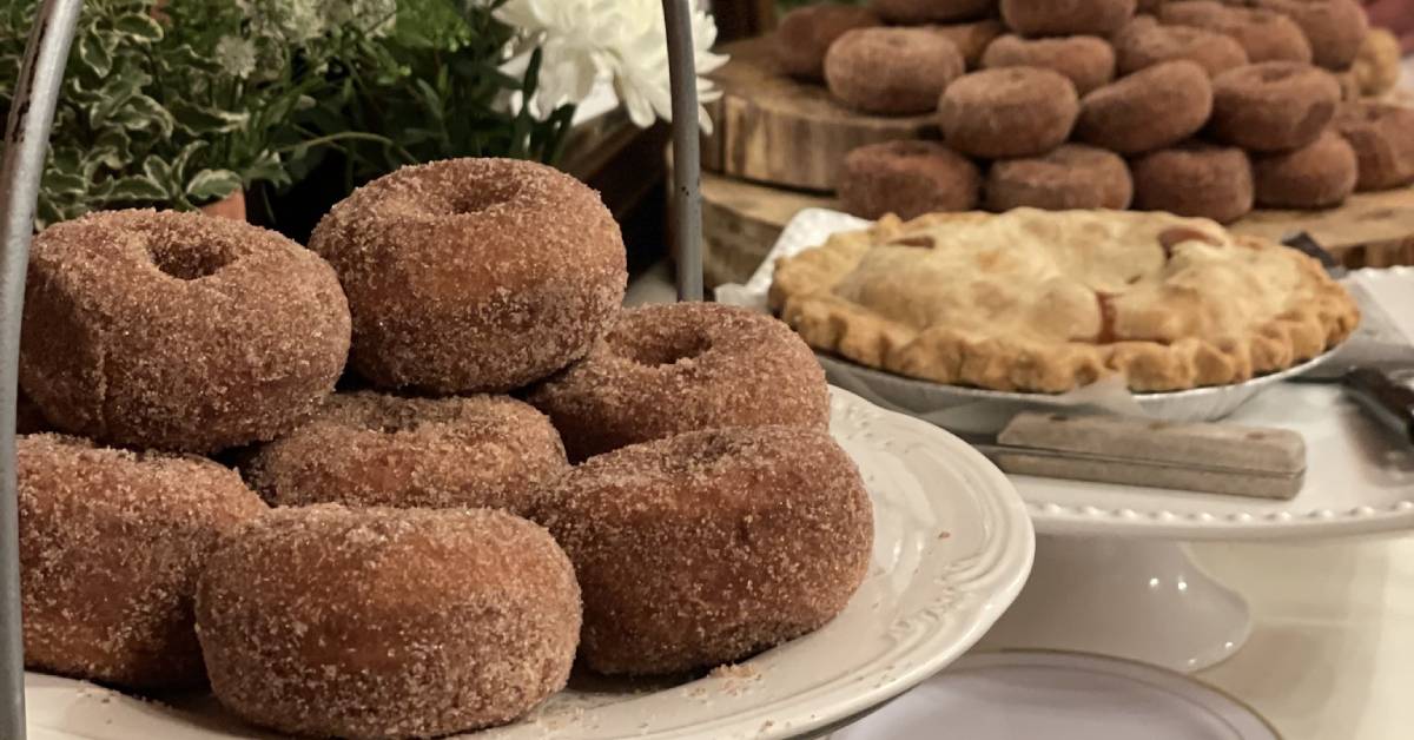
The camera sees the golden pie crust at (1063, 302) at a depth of 915 mm.
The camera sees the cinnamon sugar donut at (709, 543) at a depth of 579 mm.
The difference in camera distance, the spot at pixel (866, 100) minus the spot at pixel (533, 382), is 611 mm.
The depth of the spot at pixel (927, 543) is 639 mm.
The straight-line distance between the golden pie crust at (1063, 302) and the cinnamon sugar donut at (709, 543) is 368 mm.
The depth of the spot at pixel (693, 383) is 640 mm.
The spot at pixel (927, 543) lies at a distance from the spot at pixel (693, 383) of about 76 mm.
